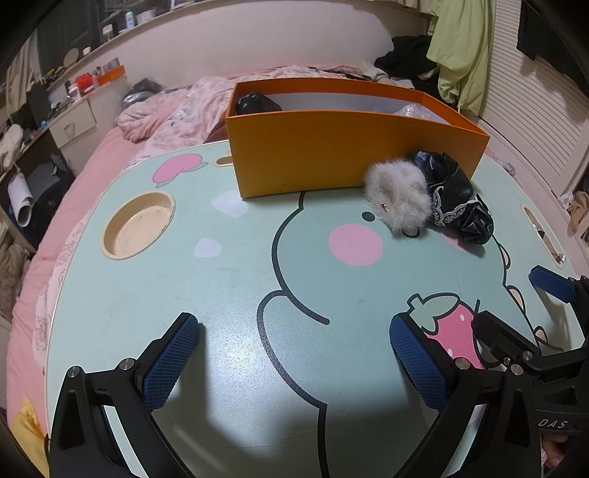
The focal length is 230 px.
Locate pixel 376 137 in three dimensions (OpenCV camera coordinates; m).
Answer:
(0.060, -0.081, 0.147)

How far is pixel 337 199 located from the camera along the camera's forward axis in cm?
17.4

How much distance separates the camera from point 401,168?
0.144 metres

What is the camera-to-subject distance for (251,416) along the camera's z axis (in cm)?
8.8

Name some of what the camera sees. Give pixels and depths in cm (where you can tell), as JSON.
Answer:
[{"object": "black lace-trimmed cloth", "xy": [457, 205]}, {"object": "bare green table", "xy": [221, 294], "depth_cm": 12.8}, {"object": "grey fluffy hair clip", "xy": [399, 196]}]

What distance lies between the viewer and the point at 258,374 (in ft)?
0.335

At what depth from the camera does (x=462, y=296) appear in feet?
0.403

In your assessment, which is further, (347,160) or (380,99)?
(380,99)

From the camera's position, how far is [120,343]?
4.10 inches

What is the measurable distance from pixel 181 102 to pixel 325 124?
0.632 meters

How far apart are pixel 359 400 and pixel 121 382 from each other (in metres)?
0.104

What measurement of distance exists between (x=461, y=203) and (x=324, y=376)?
0.474ft

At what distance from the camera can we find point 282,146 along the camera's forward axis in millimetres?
147

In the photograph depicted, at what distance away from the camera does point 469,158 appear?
164mm

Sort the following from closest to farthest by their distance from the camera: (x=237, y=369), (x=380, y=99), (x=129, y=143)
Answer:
1. (x=237, y=369)
2. (x=380, y=99)
3. (x=129, y=143)

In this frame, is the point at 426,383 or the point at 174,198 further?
the point at 174,198

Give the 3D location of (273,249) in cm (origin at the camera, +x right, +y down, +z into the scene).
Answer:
(-1.3, 0.1, 14.7)
